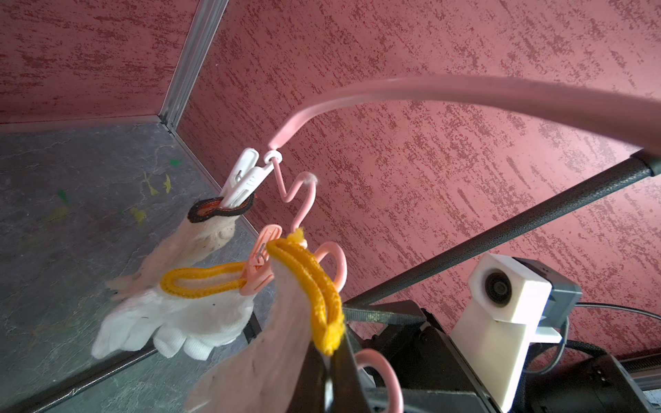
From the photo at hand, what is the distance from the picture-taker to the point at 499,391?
141 millimetres

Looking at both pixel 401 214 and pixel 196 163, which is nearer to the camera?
pixel 401 214

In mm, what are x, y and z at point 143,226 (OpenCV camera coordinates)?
(-357, 39, 449)

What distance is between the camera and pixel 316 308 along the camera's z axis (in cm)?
8.7

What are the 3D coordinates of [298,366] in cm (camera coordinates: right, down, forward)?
(-1.2, 6.0, 9.3)

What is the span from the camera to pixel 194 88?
0.60 metres

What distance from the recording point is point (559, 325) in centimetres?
13.5

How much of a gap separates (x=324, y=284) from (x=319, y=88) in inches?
17.79

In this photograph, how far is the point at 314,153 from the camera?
0.53 metres

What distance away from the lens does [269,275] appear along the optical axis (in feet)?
0.51

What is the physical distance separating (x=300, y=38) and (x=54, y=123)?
0.49 metres

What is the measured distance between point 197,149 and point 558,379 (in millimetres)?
784

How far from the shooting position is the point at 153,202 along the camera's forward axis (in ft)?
1.59

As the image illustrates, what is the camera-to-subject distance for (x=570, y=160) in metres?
0.36

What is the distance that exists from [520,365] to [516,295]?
0.131ft

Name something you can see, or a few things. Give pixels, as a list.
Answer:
- yellow-cuffed glove (178, 322)
- hanger (465, 92)
- salmon peg (260, 264)

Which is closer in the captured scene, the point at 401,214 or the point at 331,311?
the point at 331,311

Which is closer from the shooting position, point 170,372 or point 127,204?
point 170,372
